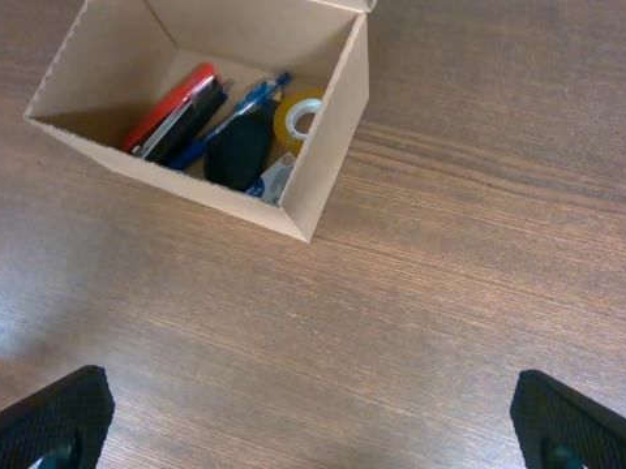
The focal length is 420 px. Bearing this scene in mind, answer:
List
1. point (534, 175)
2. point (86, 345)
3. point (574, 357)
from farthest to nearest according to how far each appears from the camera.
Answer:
1. point (86, 345)
2. point (534, 175)
3. point (574, 357)

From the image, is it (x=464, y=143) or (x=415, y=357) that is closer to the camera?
(x=415, y=357)

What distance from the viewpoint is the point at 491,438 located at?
28.8cm

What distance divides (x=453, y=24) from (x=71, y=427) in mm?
388

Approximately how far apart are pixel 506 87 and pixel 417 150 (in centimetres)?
8.8

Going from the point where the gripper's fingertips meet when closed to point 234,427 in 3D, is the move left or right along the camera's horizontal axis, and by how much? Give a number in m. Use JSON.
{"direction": "left", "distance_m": 0.059}

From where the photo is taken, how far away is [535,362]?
294mm

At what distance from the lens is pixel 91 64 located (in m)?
0.306

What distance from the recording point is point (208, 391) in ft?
1.060

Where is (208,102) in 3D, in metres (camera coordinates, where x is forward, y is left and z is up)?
(0.356, 0.089, 0.112)

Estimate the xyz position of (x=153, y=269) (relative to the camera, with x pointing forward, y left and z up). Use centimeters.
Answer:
(35.0, 13.2, -2.9)

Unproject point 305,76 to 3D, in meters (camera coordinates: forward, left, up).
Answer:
(0.359, 0.006, 0.135)

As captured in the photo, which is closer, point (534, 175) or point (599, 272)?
point (599, 272)

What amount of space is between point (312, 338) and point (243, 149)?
16.0 cm

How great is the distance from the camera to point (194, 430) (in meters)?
0.319

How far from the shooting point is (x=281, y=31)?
1.017ft

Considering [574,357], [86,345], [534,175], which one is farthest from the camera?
[86,345]

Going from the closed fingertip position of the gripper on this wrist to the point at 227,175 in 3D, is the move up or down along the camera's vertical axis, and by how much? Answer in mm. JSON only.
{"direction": "up", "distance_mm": 82}

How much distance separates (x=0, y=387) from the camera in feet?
1.145

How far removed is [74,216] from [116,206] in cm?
4.0

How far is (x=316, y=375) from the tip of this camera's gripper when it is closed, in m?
0.230

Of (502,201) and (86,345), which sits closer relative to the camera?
(502,201)

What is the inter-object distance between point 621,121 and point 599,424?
336 millimetres

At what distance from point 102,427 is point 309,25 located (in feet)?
0.902

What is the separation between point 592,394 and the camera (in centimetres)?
28.4

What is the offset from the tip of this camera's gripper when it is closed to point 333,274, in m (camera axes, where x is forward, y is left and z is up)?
(0.233, -0.016, 0.004)

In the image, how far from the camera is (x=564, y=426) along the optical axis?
0.076 m
